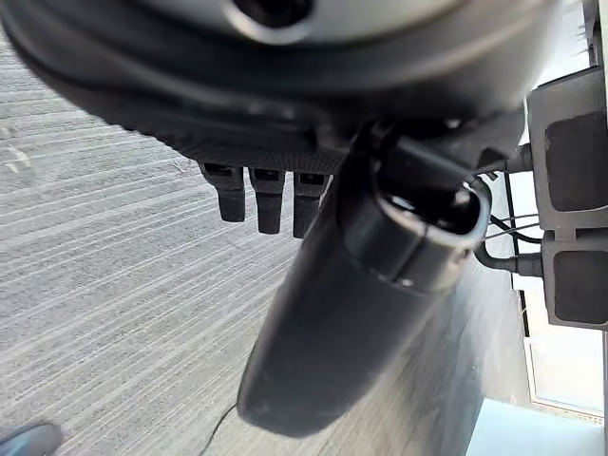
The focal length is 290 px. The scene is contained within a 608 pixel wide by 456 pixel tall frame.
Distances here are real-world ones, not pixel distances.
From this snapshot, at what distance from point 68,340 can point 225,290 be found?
300mm

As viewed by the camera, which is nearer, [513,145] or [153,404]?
[513,145]

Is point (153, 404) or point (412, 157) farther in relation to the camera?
point (153, 404)

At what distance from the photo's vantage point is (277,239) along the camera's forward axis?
84.3cm

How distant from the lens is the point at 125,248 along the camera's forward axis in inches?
22.71

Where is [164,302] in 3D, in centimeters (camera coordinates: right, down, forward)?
(-32.2, 13.7, 61.7)

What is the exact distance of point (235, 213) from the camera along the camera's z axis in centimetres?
16.0

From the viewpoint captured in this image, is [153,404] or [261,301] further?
[261,301]

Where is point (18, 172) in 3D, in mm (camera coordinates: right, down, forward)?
(-499, -111, 480)

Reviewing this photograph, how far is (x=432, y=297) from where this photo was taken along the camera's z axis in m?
0.060

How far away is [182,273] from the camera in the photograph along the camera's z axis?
2.119ft

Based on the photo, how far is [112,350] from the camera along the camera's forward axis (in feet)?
1.807

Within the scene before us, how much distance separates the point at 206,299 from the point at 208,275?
5.5 centimetres

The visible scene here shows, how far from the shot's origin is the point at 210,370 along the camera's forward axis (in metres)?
0.672

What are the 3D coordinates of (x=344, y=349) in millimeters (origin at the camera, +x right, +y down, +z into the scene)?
(6, 24, 64)

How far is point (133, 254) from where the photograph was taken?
0.584 metres

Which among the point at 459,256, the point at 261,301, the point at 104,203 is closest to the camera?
the point at 459,256

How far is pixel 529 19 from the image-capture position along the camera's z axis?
0.042 m

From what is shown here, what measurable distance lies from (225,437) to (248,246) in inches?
18.11

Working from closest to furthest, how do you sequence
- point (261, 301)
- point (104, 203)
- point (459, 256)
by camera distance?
point (459, 256)
point (104, 203)
point (261, 301)

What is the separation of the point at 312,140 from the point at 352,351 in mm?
46

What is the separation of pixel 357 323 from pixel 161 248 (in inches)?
25.82

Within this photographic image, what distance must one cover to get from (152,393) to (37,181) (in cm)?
45.1
